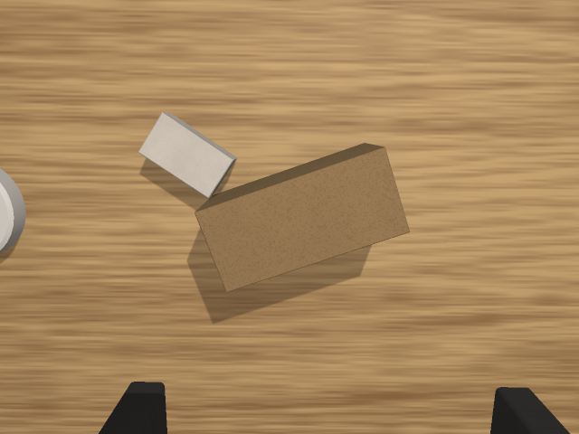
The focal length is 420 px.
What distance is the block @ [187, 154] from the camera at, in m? 0.339
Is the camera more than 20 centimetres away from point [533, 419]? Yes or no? No.
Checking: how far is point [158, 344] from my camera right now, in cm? 40.5
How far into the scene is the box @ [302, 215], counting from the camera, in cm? 29.8
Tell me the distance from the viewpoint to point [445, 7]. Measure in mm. 345
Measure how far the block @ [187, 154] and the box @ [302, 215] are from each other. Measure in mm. 112
